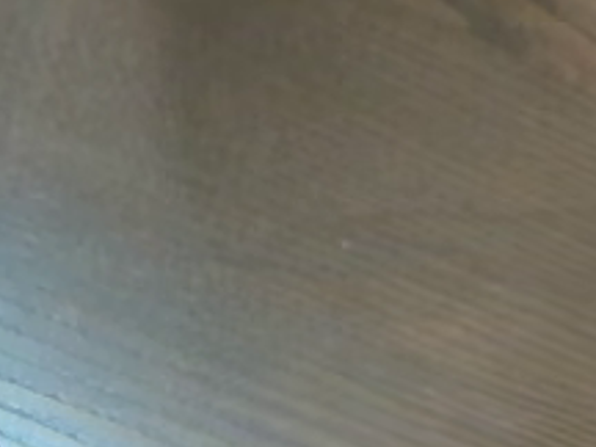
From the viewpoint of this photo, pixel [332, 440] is three hundred one millimetres away.
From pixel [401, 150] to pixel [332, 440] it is ninety-nine millimetres.
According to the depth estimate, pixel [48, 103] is two hundred seventy-six millimetres from the camera.
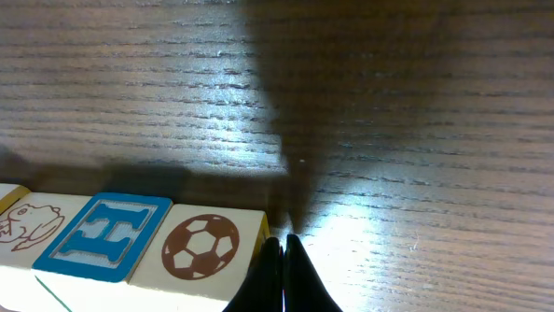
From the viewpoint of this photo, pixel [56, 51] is seventy-three millimetres away.
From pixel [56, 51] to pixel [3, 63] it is nineteen millimetres.
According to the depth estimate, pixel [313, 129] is seventy-two millimetres from the camera.
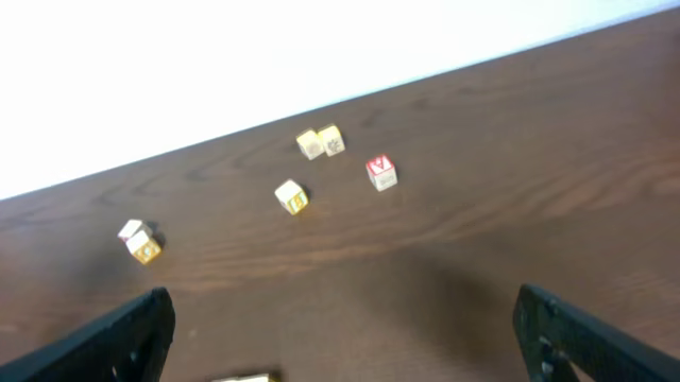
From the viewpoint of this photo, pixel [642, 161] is three hundred seventy-nine millimetres away.
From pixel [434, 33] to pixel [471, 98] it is one hundred twenty-five millimetres.
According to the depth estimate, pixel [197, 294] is four hundred thirty-five millimetres from the camera.
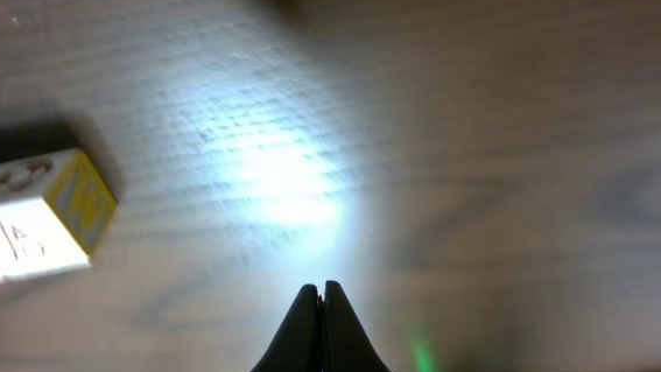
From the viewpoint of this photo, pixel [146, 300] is one hundred eighty-six millimetres away.
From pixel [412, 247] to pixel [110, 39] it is one hundred fifty millimetres.
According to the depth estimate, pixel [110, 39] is one hundred fifteen millimetres from the camera.
